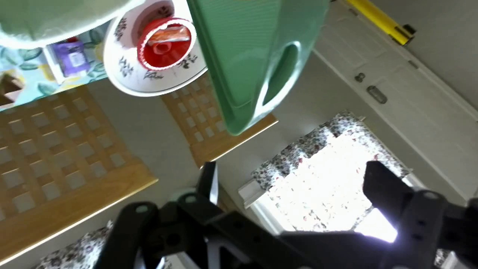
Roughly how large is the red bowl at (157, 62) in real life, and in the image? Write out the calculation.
Actual size ~ 13.3 cm
Edges: (137, 43), (194, 43)
Apparent size = 194 - 137 = 57 px
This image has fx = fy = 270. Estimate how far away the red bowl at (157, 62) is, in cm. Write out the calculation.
Depth = focal length * actual size / apparent size = 270 * 13.3 / 57 = 63.0 cm
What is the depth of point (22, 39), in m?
0.263
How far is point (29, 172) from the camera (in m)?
0.718
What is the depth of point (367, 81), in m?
2.387
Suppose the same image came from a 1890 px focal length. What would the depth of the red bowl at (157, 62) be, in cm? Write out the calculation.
Depth = focal length * actual size / apparent size = 1890 * 13.3 / 57 = 441.0 cm
